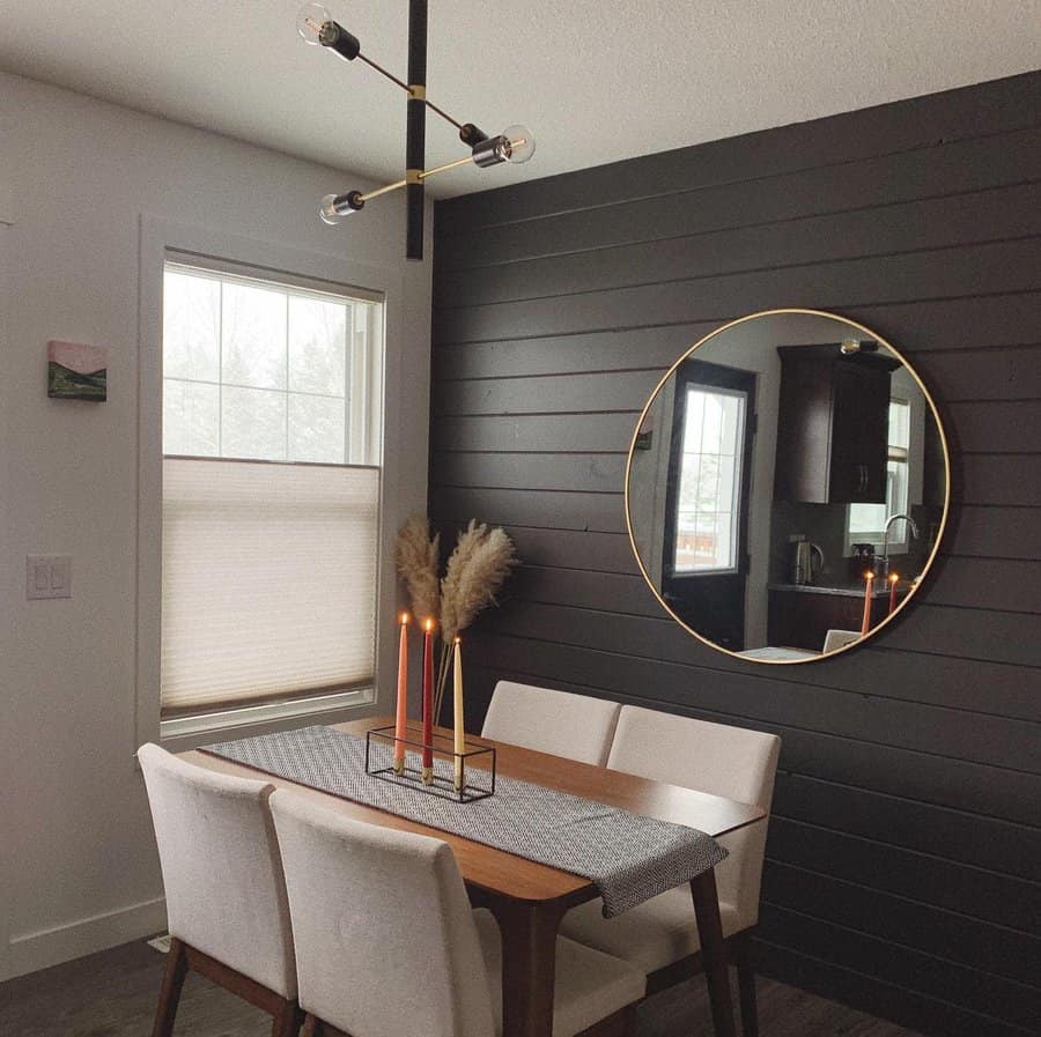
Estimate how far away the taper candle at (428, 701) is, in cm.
228.1
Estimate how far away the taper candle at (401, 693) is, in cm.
245.9
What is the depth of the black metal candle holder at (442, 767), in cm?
250.6
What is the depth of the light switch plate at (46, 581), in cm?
297.1
